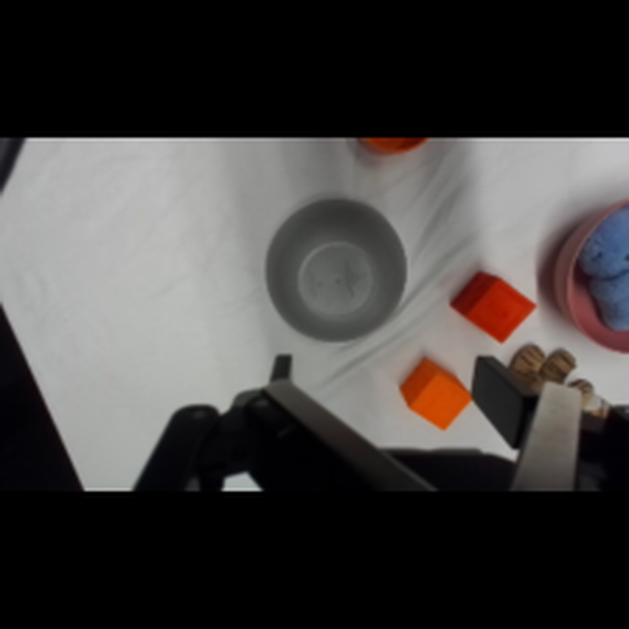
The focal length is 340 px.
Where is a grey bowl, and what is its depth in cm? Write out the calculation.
Location: (335, 270)
Opposite edges: (287, 320), (386, 221)
Size in pixels = √((386 - 287)² + (320 - 221)²) = 140 px
Physical size ≈ 16.4 cm
Distance from the camera = focal length × physical size / size in pixels = 340 × 16.4 / 140 = 39.8 cm
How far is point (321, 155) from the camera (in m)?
0.40
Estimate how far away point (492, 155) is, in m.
0.39
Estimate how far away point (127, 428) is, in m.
0.48
